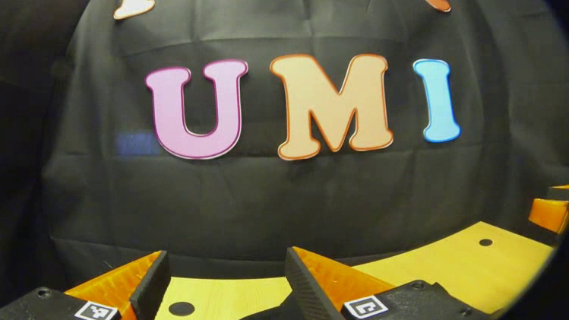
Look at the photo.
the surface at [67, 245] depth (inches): 19.4
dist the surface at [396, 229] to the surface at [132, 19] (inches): 44.1
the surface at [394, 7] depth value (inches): 22.0
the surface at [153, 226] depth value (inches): 23.3
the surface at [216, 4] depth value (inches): 21.5
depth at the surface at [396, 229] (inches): 25.8
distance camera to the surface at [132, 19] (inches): 20.8
